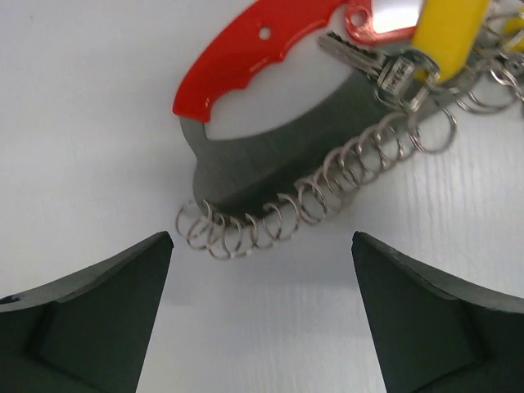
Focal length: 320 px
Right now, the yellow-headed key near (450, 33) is 12 centimeters from the gripper tips.
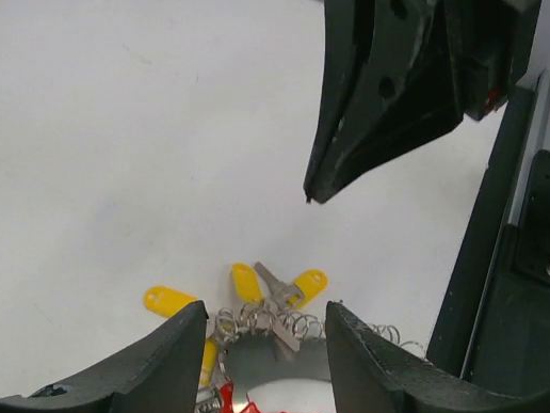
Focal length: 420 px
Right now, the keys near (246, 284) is 19 centimeters from the gripper tips.
